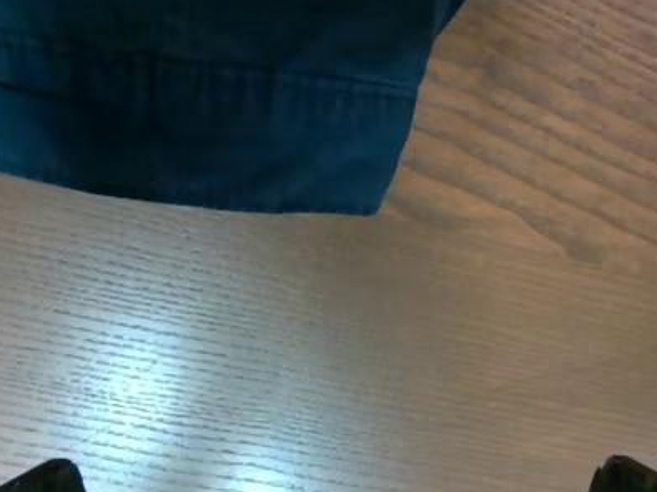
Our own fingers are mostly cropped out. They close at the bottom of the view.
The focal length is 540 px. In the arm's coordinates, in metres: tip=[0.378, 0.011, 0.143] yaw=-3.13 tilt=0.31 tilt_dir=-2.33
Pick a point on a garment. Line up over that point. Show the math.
Garment: at (223, 102)
Where the gripper would land: (262, 291)
Offset right in the image ~ -0.015 m
Offset up in the image ~ 0.071 m
Image right, in the arm's axes = (cos(yaw), sin(yaw)) = (cos(-3.13), sin(-3.13)) = (-1.000, -0.012)
Image up, in the arm's axes = (-sin(yaw), cos(yaw)) = (0.012, -1.000)
Move = offset right * image right + offset up * image up = -0.015 * (-1.000, -0.012) + 0.071 * (0.012, -1.000) = (0.016, -0.071) m
New position = tip + move = (0.378, 0.011) + (0.016, -0.071) = (0.394, -0.060) m
Distance to move = sqrt(0.016**2 + (-0.071)**2) = 0.073 m
Lined up to begin with (within 0.02 m)? 0.073 >= 0.02, so no
